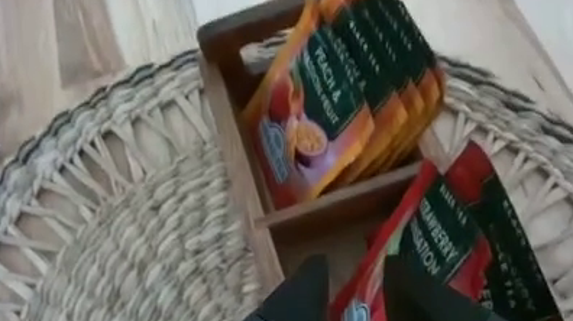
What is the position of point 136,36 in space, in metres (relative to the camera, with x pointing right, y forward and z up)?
(-0.090, 0.291, 0.074)

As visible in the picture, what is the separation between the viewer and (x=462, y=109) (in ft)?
0.755

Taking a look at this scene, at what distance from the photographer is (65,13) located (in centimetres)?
30.8

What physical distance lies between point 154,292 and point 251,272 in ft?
0.151

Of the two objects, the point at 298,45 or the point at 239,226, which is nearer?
the point at 298,45

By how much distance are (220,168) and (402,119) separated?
112 millimetres

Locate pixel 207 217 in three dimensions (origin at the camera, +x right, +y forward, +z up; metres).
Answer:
(-0.038, 0.228, -0.028)

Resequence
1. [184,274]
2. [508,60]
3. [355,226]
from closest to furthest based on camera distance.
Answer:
[355,226]
[184,274]
[508,60]

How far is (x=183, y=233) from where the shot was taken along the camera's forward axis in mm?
226

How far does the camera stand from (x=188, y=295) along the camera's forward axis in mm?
212

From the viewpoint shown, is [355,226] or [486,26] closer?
[355,226]

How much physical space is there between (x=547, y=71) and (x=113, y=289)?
242 mm

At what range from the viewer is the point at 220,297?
20.9 cm

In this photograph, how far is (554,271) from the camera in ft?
0.631

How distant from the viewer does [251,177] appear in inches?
6.99

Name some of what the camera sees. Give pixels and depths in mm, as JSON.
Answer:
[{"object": "red tea sachet", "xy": [426, 252], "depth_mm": 137}]

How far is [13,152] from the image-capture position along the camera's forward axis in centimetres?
26.8

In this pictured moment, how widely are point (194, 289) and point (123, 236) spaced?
4.7 centimetres
